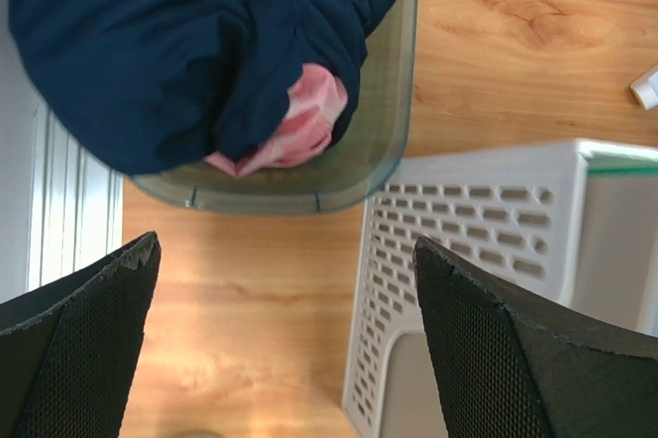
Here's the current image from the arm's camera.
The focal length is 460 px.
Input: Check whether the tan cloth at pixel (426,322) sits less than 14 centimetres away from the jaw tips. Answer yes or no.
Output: Can't see any tan cloth.
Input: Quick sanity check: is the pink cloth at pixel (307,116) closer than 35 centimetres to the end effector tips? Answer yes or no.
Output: Yes.
